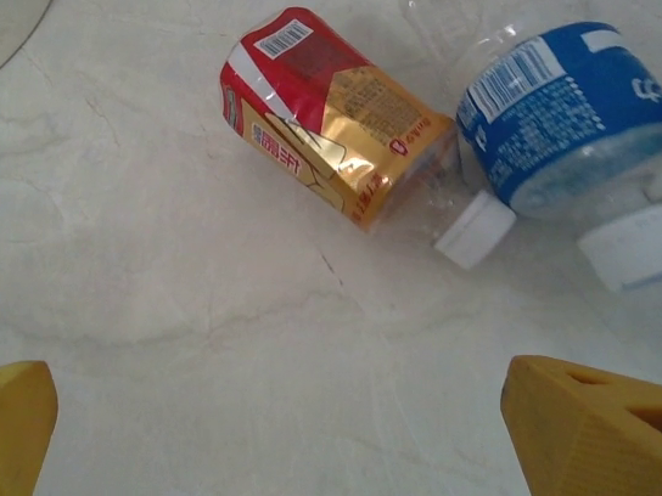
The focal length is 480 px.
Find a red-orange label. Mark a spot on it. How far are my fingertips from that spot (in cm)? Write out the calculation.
Where the fingertips would meet: pixel (278, 386), depth ≈ 9.3 cm
Red-orange label: pixel (338, 131), depth ≈ 18.6 cm
Forward = object depth - fingertip depth = 18.6 - 9.3 = 9.3 cm
Right of the fingertips ≈ 2.5 cm
Down from the fingertips ≈ -6.4 cm
Straight-line distance = √(forward² + right² + down²) = √(9.3² + 2.5² + (-6.4)²) = 11.6 cm
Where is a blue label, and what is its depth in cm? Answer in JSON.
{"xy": [567, 119], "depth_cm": 15.7}
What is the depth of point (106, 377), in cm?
24.0
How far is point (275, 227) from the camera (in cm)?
24.1
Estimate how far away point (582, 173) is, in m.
0.160
